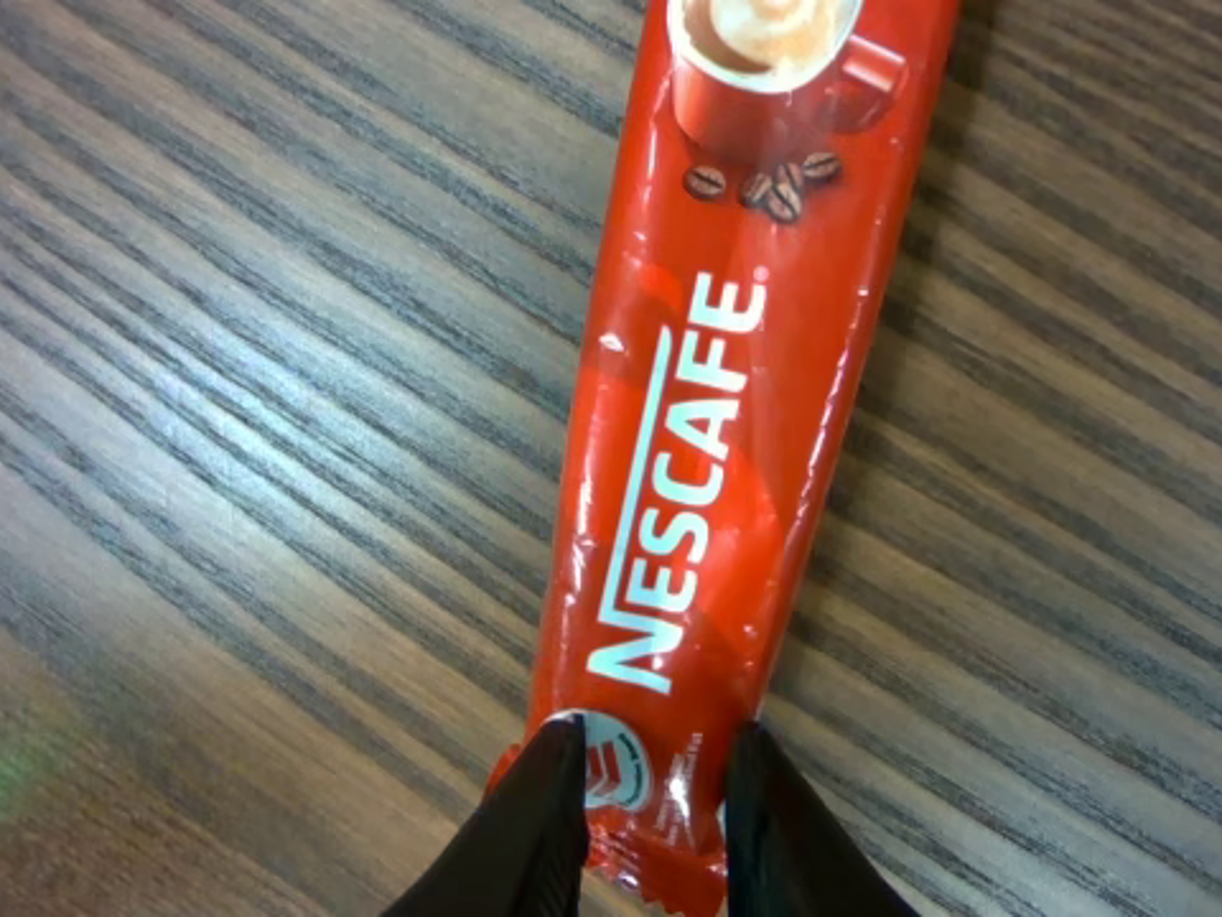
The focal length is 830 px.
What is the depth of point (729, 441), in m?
0.084
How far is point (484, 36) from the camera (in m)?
0.095
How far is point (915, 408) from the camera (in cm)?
9.2
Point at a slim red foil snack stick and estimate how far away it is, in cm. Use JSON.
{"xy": [782, 85], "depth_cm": 7.6}
